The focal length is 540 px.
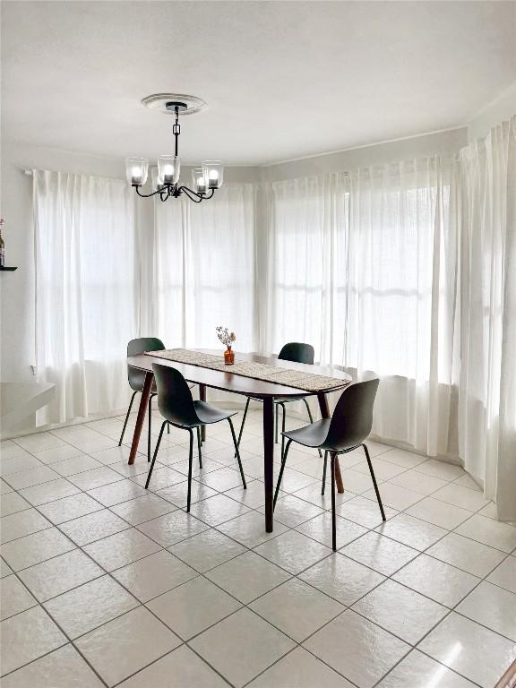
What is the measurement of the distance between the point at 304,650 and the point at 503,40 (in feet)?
8.77

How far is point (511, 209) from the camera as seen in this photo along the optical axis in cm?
301

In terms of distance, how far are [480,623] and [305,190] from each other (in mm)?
3740

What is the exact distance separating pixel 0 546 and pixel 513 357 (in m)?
2.95

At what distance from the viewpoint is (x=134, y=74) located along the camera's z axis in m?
2.76

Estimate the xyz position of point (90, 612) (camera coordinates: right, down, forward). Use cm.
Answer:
(-71, 114, 231)

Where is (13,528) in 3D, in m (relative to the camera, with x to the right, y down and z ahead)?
(-1.37, 1.03, 3.04)

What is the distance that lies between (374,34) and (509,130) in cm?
113

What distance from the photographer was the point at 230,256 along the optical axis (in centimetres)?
543

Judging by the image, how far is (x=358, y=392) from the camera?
289cm

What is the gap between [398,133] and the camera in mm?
4043

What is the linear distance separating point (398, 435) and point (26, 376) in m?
3.16

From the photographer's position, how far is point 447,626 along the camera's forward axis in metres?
2.23

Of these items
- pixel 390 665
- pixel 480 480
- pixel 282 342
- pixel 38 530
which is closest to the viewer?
pixel 390 665

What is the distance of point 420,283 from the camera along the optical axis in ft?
13.5

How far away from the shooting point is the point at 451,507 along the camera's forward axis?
11.0ft

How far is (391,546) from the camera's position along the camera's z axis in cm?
287

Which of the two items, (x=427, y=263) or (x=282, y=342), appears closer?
(x=427, y=263)

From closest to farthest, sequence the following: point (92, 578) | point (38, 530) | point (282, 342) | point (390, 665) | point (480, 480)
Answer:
point (390, 665), point (92, 578), point (38, 530), point (480, 480), point (282, 342)

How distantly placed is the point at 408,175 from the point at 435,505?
2.41 meters

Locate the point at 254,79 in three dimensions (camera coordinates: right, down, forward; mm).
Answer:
(-16, -1384, 2844)

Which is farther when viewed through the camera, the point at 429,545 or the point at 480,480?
the point at 480,480
